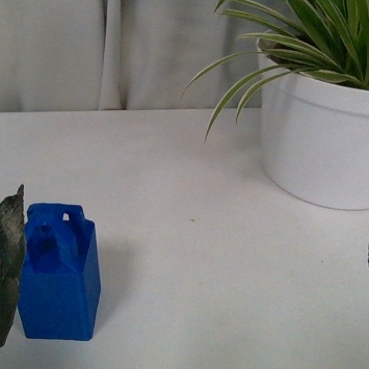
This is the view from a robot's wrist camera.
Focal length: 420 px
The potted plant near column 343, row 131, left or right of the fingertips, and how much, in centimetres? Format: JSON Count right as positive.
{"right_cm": 14.8}
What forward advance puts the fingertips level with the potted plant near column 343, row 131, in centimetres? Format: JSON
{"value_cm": 22.4}
